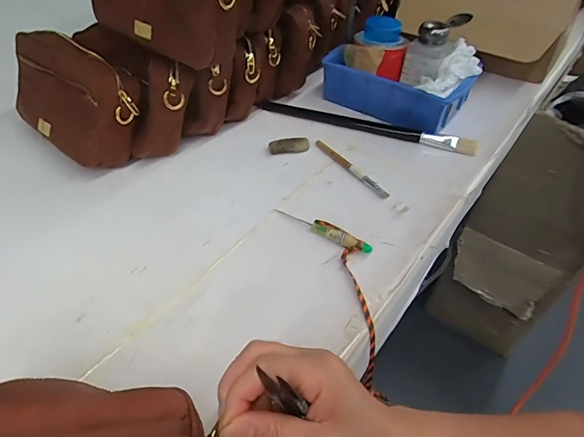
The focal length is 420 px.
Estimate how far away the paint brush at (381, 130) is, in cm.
57.4
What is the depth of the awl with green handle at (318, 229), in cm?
44.1
